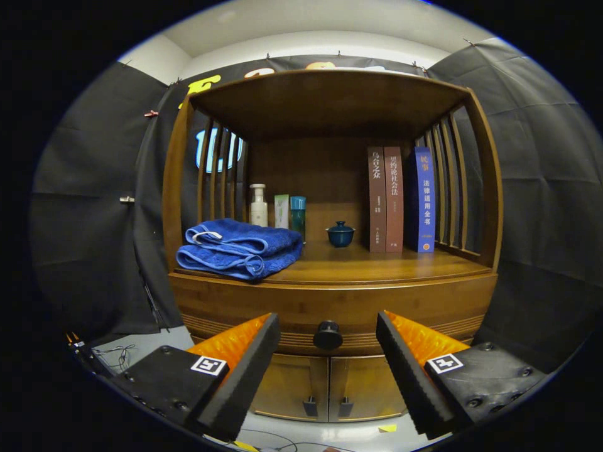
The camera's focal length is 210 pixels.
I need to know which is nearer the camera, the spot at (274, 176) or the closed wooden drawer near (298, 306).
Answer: The closed wooden drawer near (298, 306)
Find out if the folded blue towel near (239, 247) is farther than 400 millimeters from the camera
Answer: No
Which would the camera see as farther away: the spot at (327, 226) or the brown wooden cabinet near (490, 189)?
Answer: The spot at (327, 226)
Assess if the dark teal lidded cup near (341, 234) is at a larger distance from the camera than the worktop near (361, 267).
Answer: Yes
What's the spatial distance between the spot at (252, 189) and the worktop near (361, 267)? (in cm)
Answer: About 35.5 centimeters
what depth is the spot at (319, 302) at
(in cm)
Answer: About 25.4 centimeters
